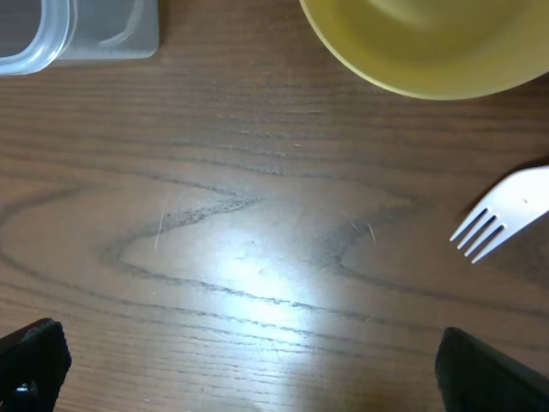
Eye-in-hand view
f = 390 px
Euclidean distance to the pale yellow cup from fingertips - 163 millimeters
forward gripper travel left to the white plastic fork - 101 millimeters
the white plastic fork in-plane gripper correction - Right: 135 millimeters, up: 2 millimeters
